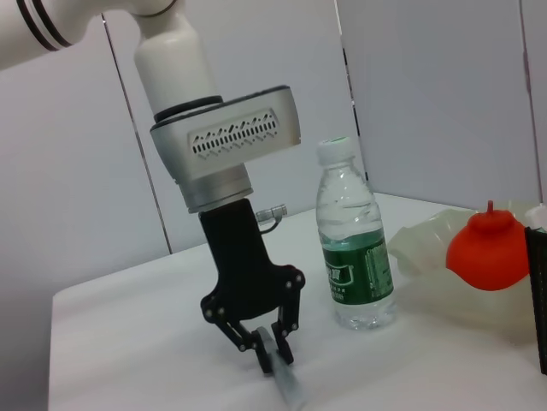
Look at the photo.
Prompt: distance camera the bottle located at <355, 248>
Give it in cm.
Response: 47 centimetres.

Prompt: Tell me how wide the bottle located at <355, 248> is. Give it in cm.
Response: 6 centimetres.

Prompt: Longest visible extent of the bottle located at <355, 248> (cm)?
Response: 18 centimetres.

